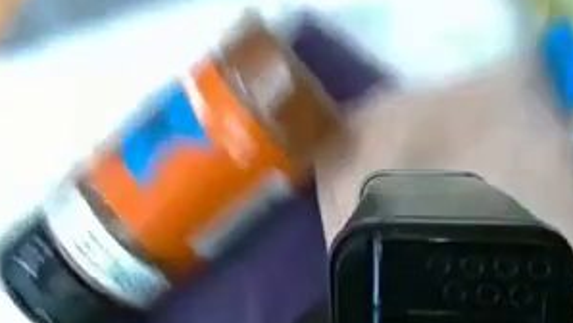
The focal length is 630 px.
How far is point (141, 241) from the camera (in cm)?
17.0
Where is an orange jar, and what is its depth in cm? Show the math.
Location: (208, 160)
Endpoints: (26, 310), (310, 72)
Span in the image = sqrt((310 - 26)**2 + (310 - 72)**2) = 371 px
Actual span ~ 10.4 cm
Distance = focal length * actual span / span in the image = 630 * 10.4 / 371 = 17.7 cm
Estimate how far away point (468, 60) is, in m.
0.199
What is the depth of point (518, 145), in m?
0.195
